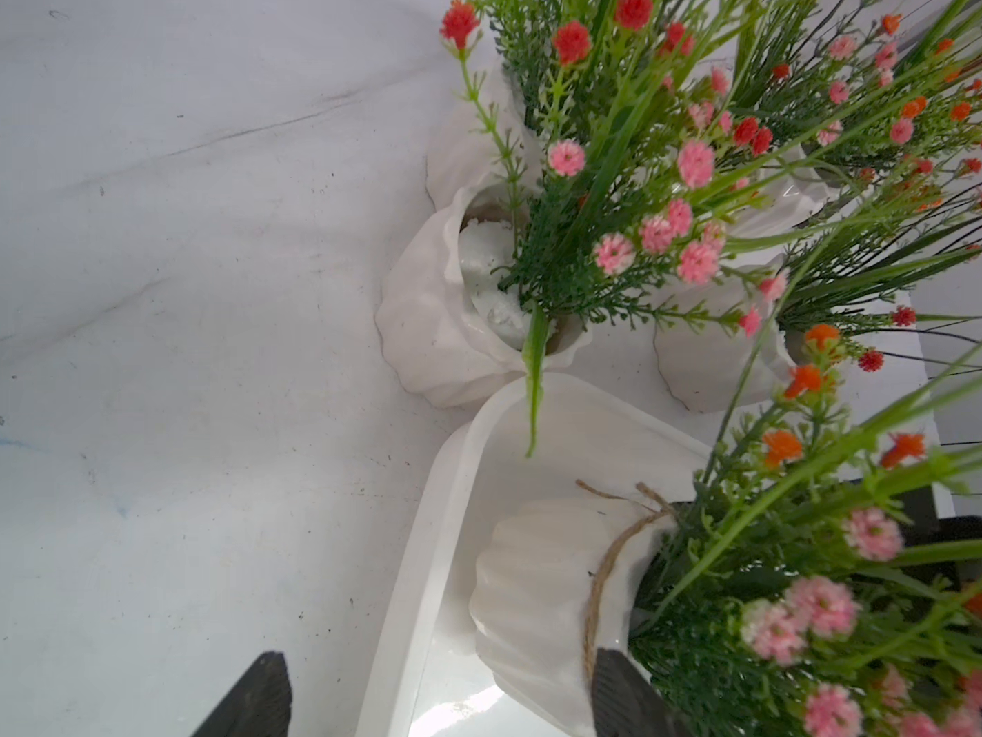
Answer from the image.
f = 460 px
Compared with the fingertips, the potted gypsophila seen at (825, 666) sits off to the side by 9.8 cm right.
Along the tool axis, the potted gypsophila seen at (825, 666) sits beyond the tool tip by 1.3 cm.
